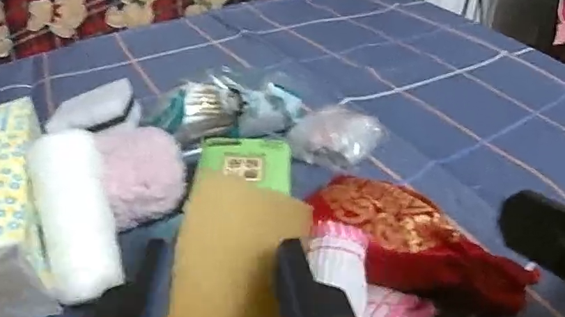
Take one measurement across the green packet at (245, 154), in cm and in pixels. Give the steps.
Real span ≈ 5.2 cm
Edge pixels: (202, 142), (290, 168)
Span in the image = √((290 - 202)² + (168 - 142)²) = 92 px
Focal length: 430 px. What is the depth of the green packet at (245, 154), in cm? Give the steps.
Distance = focal length · real span / span in the image = 430 · 5.2 / 92 = 24.3 cm
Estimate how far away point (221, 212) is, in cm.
12.6
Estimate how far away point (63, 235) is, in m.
0.171
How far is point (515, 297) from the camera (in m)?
0.134
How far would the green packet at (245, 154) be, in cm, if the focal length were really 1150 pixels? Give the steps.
Distance = focal length · real span / span in the image = 1150 · 5.2 / 92 = 65.0 cm
